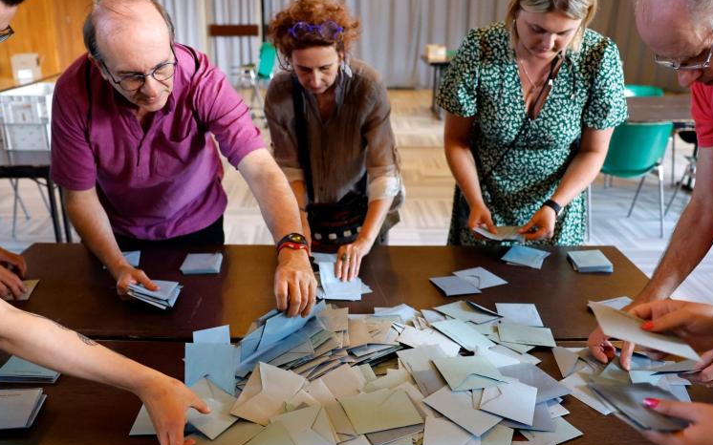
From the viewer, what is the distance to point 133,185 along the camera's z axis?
5.63 feet

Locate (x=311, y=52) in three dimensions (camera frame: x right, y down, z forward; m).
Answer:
(-0.14, -0.51, 1.81)

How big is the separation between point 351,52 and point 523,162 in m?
0.68

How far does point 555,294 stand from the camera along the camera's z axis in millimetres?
1578

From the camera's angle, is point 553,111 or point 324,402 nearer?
point 324,402

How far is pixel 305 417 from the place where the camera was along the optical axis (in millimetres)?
1058

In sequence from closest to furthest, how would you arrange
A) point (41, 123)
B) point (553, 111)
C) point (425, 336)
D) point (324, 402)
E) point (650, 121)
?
point (324, 402) < point (425, 336) < point (553, 111) < point (41, 123) < point (650, 121)

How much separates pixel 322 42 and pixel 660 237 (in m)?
3.26

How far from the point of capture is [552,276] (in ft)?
5.52

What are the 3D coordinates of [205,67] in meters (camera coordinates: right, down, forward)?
(-0.43, -0.44, 1.69)

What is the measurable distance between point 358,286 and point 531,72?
35.1 inches

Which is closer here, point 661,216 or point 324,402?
point 324,402

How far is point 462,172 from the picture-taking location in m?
1.99

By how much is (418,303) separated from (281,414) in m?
0.56

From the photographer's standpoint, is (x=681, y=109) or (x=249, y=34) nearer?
(x=681, y=109)

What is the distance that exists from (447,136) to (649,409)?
1259 mm

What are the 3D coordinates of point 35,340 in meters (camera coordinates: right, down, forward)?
(-0.53, 0.19, 0.96)

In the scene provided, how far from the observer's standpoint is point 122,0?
1421 mm

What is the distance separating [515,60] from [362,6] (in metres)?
8.14

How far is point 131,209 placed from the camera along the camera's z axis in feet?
5.95

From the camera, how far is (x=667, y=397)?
1.02 metres

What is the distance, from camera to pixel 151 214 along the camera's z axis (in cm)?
182

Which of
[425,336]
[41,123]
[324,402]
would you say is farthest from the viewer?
[41,123]
